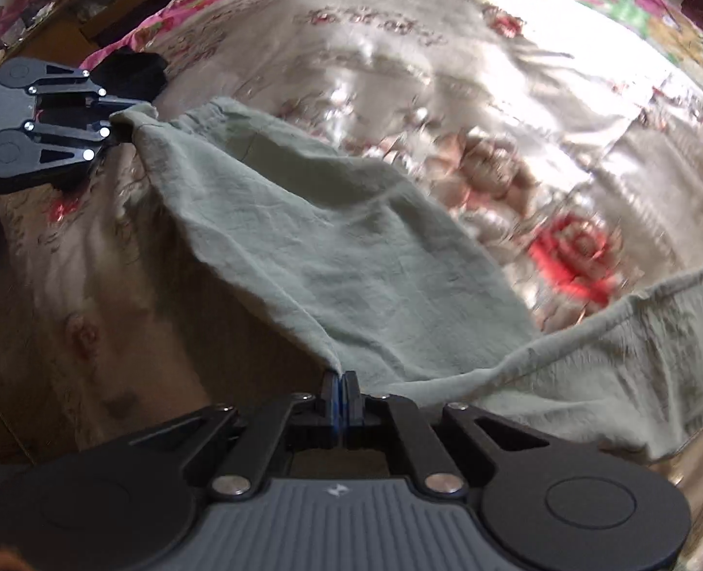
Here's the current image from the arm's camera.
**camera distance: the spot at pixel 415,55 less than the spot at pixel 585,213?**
no

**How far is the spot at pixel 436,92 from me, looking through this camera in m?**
0.325 m

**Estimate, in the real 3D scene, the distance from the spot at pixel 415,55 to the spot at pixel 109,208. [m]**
0.391 m

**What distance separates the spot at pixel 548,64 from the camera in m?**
0.328 m

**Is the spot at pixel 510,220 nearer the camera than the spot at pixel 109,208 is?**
yes

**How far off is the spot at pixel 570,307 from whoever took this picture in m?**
0.244 m

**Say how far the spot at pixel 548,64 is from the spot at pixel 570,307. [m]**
0.304 m

